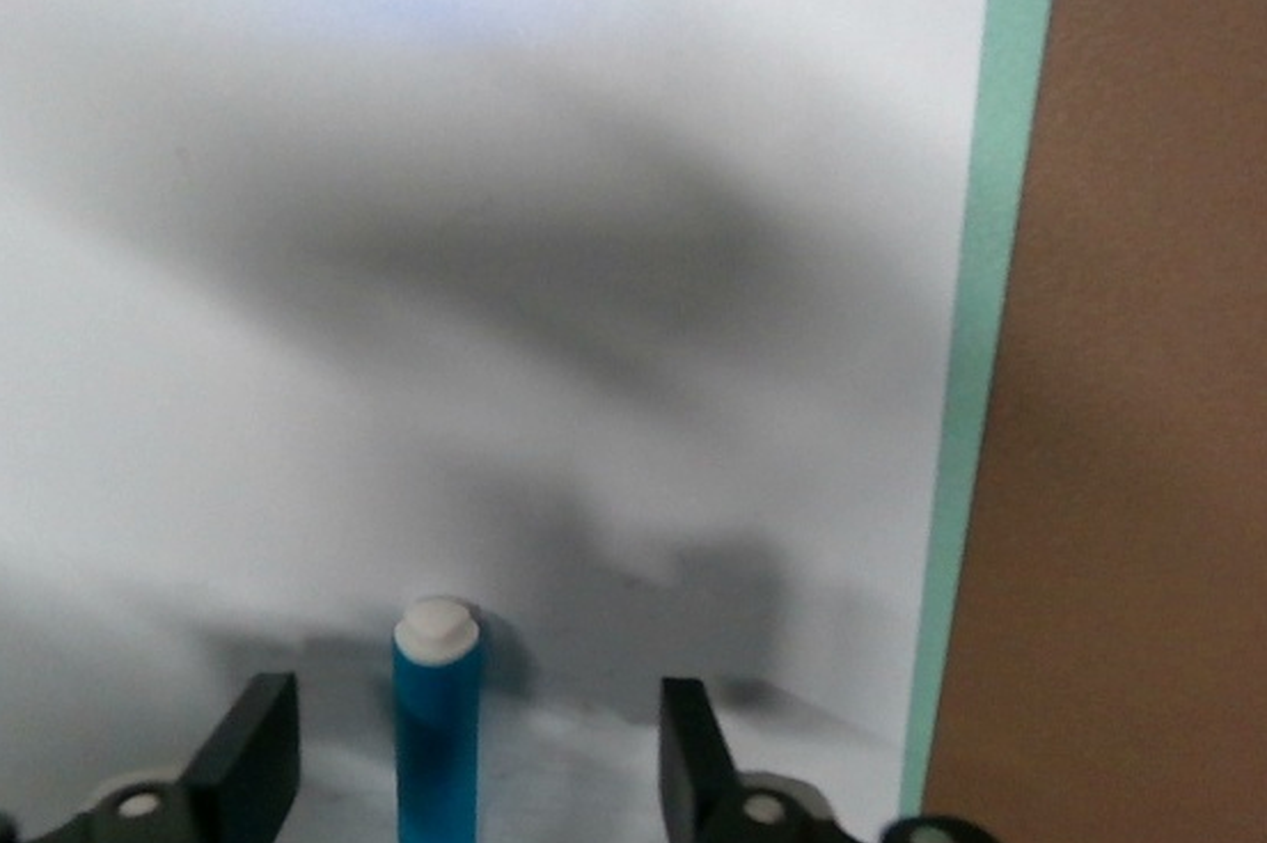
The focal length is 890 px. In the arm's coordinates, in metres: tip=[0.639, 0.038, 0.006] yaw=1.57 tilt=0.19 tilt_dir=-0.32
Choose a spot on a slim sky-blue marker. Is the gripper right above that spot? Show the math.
Slim sky-blue marker: at (436, 763)
Going straight down, the gripper lands at: (485, 719)
Offset right in the image ≈ -0.009 m
Offset up in the image ≈ -0.007 m
Image right, in the arm's axes = (cos(yaw), sin(yaw)) = (cos(1.57), sin(1.57)) = (0.001, 1.000)
Image up, in the arm's axes = (-sin(yaw), cos(yaw)) = (-1.000, 0.001)
Move = offset right × image right + offset up × image up = -0.009 × (0.001, 1.000) + (-0.007) × (-1.000, 0.001) = (0.007, -0.009) m
Goal = tip + move = (0.639, 0.038) + (0.007, -0.009) = (0.646, 0.029) m
Distance to move = √(0.007² + (-0.009)²) = 0.011 m
Lined up (within 0.02 m)? 0.011 < 0.02, so yes
